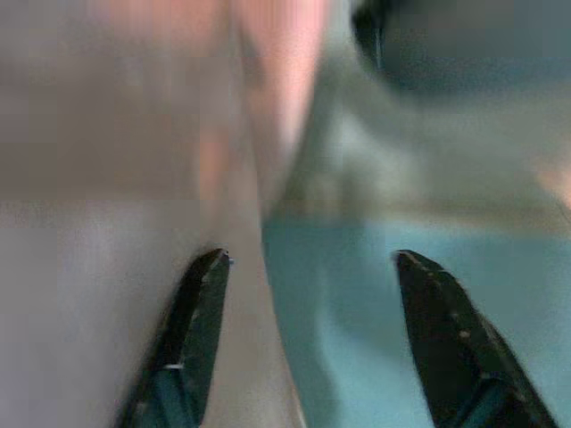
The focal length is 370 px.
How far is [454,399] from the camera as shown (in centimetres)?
7.3

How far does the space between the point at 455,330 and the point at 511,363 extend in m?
0.011

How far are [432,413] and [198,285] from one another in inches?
2.44

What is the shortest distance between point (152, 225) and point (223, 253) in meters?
0.026

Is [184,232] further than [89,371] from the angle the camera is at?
Yes

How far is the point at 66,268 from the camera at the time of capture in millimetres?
60

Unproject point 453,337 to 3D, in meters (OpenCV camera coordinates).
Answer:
(0.034, 0.026, 0.075)

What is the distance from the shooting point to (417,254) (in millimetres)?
107

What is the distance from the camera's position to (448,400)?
0.075 metres

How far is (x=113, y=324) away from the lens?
6.7 centimetres

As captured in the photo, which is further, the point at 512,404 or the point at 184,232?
the point at 184,232

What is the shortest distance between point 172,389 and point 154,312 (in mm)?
16

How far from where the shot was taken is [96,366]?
62 millimetres

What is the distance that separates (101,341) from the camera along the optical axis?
63mm

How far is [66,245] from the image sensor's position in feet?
0.199

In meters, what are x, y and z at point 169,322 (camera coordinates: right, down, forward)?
(-0.025, 0.023, 0.075)

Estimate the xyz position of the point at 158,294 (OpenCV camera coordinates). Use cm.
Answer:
(-2.8, 1.8, 7.9)

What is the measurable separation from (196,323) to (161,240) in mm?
20

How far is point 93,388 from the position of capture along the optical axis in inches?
2.40

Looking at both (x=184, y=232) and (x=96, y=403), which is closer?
(x=96, y=403)
